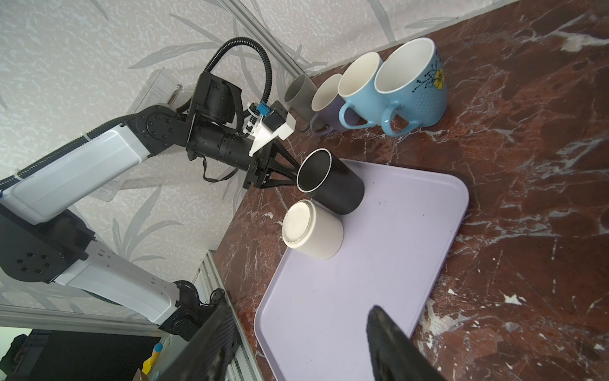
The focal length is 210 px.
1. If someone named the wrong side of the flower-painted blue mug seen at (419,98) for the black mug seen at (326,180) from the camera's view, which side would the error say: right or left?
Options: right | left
right
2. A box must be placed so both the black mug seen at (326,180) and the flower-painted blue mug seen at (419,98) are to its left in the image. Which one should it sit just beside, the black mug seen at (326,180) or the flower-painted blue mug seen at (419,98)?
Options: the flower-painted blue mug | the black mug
the flower-painted blue mug
